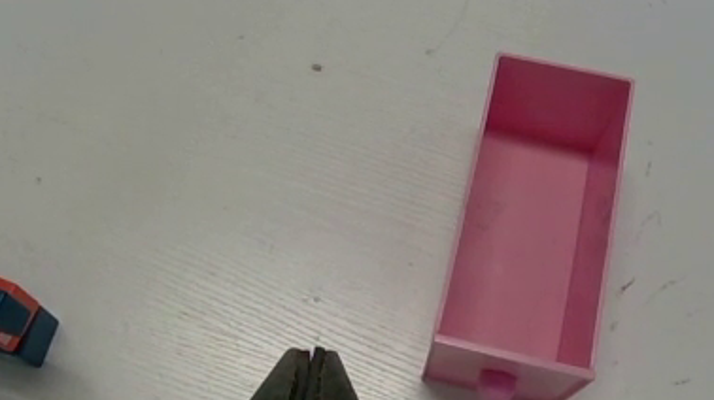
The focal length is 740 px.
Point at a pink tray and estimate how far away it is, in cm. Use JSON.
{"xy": [533, 229], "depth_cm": 43.2}
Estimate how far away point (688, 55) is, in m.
0.475
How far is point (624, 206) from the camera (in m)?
0.438
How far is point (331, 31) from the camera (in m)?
0.488
